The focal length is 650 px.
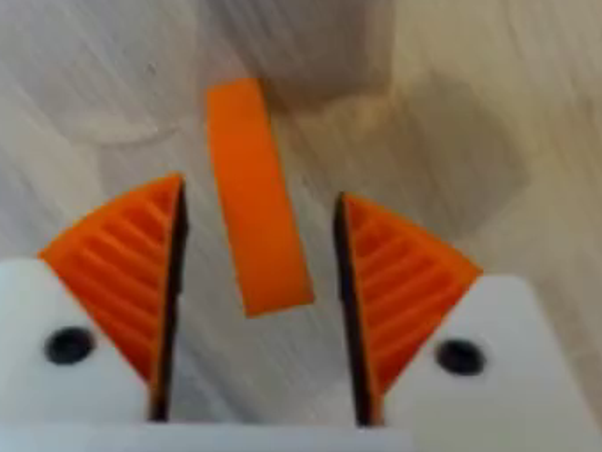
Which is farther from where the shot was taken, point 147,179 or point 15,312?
point 147,179

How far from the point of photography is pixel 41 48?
220mm

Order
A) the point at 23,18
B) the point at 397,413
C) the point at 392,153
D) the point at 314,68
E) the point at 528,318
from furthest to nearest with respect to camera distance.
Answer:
the point at 392,153
the point at 314,68
the point at 23,18
the point at 528,318
the point at 397,413

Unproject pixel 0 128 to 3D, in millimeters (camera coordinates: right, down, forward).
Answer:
(-112, -36, 232)

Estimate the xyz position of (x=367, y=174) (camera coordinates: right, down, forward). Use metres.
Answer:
(0.026, -0.021, 0.264)

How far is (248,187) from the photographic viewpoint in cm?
18.3

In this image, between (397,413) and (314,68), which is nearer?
(397,413)

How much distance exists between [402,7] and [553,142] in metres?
0.087

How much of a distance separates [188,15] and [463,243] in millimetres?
151

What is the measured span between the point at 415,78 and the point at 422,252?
0.100m

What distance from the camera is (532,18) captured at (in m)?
0.242

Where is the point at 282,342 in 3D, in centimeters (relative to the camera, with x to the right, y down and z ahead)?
(-0.9, 5.4, 30.1)

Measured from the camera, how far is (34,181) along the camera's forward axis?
0.245m

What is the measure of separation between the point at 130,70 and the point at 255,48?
0.152ft

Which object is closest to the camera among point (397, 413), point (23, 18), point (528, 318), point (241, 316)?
point (397, 413)

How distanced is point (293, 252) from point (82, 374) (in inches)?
2.77

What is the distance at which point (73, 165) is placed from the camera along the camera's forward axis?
0.244m

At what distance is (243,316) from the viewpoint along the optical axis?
0.960ft

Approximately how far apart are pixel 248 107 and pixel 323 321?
0.398ft

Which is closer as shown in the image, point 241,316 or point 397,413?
point 397,413

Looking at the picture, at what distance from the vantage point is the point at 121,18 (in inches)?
8.64

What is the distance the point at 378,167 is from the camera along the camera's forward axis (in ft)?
0.864

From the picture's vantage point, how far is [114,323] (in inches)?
6.02
